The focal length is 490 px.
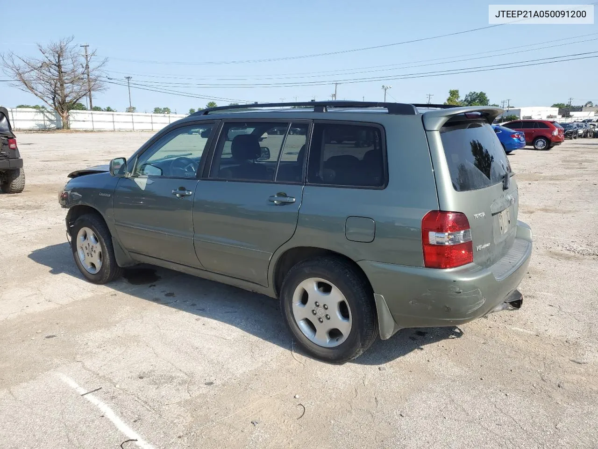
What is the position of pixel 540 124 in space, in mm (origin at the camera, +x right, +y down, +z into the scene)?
(13471, -5558, 27078)

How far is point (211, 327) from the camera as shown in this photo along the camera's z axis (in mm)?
4117

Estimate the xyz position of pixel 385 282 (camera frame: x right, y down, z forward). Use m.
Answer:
(0.56, 0.37, 3.14)

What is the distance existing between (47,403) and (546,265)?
5.26 metres

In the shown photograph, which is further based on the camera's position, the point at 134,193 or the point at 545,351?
the point at 134,193

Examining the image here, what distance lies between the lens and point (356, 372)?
342 centimetres

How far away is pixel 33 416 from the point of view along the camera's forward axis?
114 inches

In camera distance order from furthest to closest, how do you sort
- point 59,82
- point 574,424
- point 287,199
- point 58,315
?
point 59,82, point 58,315, point 287,199, point 574,424

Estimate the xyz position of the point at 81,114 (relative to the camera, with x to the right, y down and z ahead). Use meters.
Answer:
(-26.37, -13.31, 59.06)

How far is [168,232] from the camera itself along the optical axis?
14.3 ft

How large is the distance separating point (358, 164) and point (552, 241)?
4789 millimetres

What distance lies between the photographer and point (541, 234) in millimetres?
7312

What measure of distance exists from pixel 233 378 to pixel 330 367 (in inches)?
27.2

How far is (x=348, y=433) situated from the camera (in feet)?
9.07

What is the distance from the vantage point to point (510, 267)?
3439 mm

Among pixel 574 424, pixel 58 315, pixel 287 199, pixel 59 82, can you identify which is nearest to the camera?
pixel 574 424

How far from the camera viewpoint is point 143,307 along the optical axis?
4.55 metres

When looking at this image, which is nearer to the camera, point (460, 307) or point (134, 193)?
point (460, 307)

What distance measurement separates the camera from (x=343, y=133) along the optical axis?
3449 mm

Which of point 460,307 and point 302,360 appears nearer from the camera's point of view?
point 460,307

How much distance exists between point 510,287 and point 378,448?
1.52m

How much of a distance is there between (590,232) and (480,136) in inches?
194

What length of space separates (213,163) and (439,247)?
2069 mm
